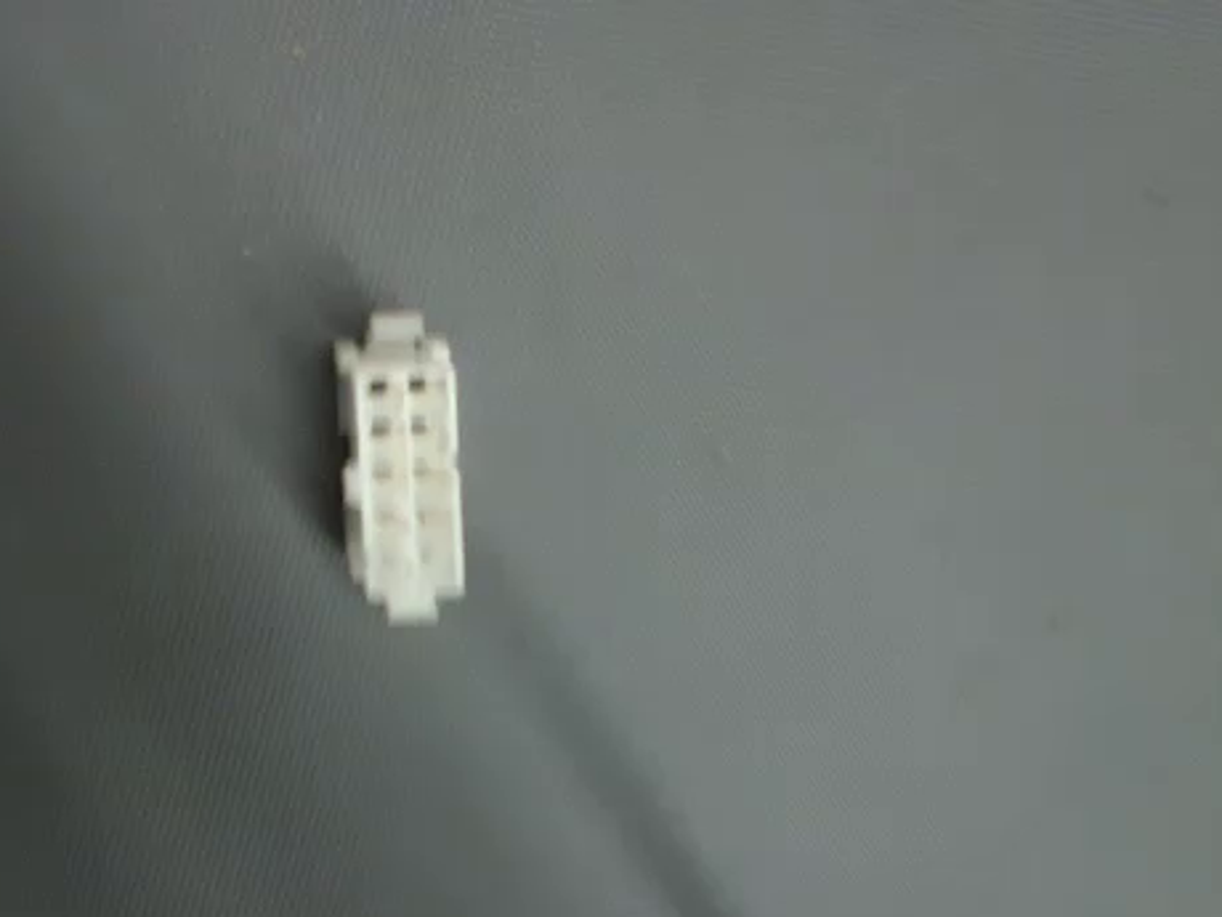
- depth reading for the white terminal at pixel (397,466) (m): 0.17
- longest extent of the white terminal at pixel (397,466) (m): 0.03
